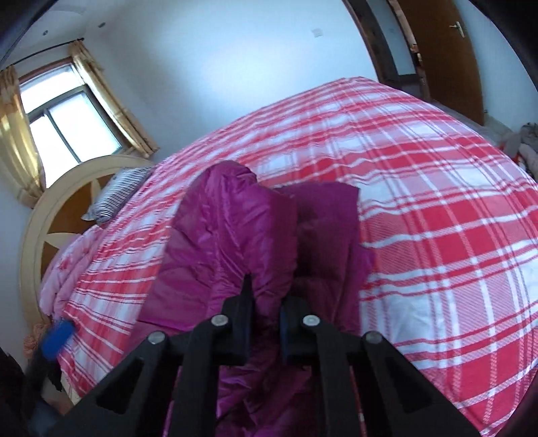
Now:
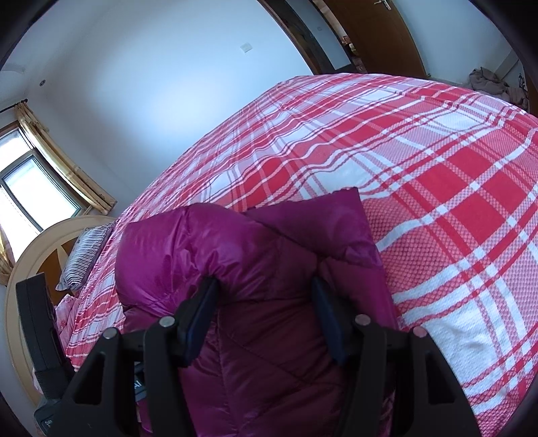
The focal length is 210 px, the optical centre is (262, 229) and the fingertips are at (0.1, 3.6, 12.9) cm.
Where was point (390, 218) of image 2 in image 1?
[393, 229]
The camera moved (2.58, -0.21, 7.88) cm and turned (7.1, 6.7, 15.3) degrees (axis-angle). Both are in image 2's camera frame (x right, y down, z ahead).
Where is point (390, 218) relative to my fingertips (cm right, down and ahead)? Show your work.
Match in image 1: (393, 229)
Lens distortion: too large to triangulate
Estimated depth: about 12.1 cm
Right of the camera: about 8.6 cm
Down from the camera: about -0.8 cm
From the fingertips = (right, down, depth) - fingertips = (8.6, -0.8, 12.1) - (0.1, 3.6, 12.9) = (8.5, -4.4, -0.8) cm
If I closed now, would that point be between the fingertips? no
